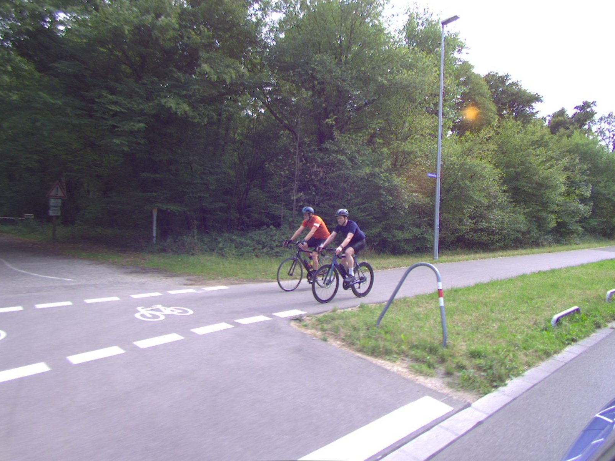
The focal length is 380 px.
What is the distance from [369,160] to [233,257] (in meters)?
6.39

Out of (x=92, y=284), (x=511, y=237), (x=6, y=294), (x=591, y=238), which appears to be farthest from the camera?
(x=591, y=238)

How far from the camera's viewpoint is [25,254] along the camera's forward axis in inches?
498

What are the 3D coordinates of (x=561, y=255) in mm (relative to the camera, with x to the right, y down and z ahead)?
(12305, 1159, 18728)

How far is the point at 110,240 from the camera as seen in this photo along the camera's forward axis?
16.0 m

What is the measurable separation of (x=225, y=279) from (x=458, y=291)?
17.2 feet

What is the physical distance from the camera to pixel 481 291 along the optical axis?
8468 mm

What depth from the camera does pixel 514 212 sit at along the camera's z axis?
62.5 feet

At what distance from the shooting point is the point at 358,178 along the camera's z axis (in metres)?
14.6

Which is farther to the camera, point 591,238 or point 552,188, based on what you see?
point 591,238

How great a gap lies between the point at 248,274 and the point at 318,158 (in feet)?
30.2

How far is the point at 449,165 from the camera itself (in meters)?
17.6

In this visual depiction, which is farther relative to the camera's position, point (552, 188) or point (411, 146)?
point (552, 188)

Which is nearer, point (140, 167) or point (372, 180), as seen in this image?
point (372, 180)

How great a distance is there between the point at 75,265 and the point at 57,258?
227 cm

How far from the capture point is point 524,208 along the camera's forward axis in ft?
74.2

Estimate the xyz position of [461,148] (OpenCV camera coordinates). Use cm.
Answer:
(721, -367, 1791)

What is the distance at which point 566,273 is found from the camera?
12.1 metres

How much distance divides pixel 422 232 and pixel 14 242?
17.6 meters

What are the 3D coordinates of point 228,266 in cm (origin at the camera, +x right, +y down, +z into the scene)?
(-214, 95, 1038)

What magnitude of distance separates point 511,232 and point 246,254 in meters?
16.3

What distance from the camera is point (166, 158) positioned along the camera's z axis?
13636mm

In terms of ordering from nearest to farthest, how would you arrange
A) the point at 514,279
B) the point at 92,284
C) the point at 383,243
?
the point at 92,284 < the point at 514,279 < the point at 383,243
